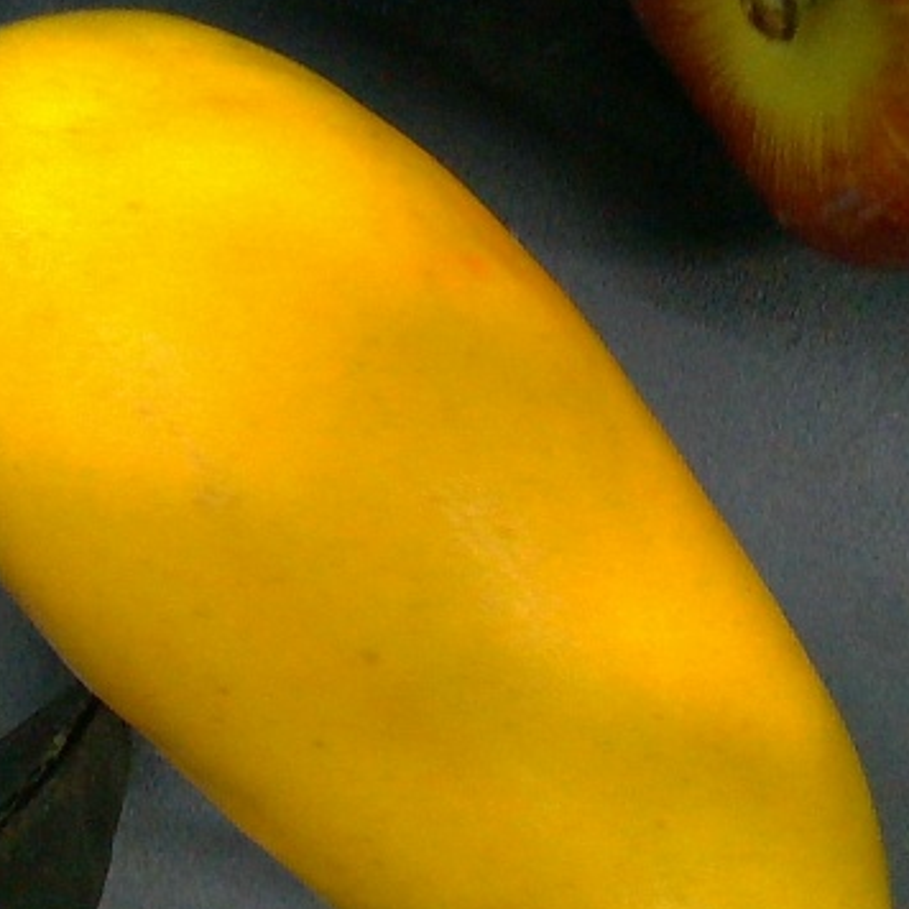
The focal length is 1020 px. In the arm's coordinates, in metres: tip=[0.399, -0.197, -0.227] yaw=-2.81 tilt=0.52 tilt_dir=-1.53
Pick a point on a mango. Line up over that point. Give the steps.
Mango: pixel (363, 534)
Going straight down, the gripper lands at: (520, 694)
Error right in the image ~ -0.018 m
Error up in the image ~ 0.018 m
Image right, in the arm's axes = (cos(yaw), sin(yaw)) = (cos(-2.81), sin(-2.81)) = (-0.946, -0.326)
Image up, in the arm's axes = (-sin(yaw), cos(yaw)) = (0.326, -0.946)
Move = error right * image right + error up * image up = -0.018 * (-0.946, -0.326) + 0.018 * (0.326, -0.946) = (0.023, -0.011) m
Target = tip + move = (0.399, -0.197) + (0.023, -0.011) = (0.422, -0.208) m
Distance to move = sqrt(0.023**2 + (-0.011)**2) = 0.025 m
Lined up before the move (within 0.02 m)? 0.025 >= 0.02, so no
